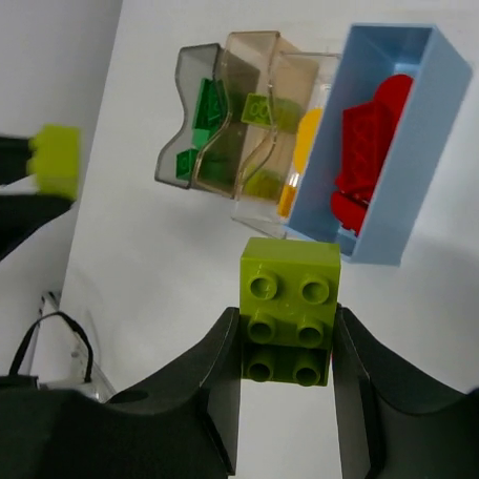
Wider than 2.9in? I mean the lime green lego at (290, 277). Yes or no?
No.
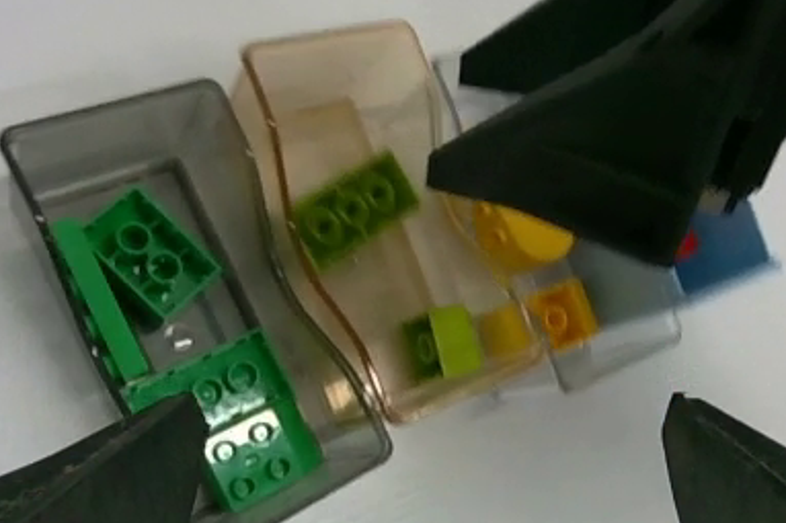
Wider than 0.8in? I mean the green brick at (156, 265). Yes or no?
Yes.
